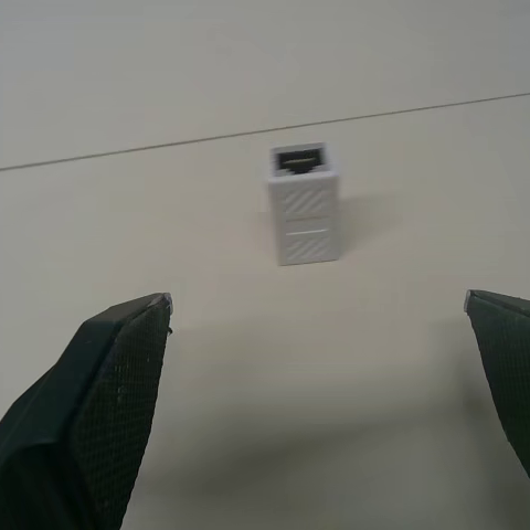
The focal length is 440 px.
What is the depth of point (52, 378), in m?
0.064
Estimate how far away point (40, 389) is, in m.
0.063
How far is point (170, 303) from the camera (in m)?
0.098
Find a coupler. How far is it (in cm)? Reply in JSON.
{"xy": [305, 205], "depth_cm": 12.6}
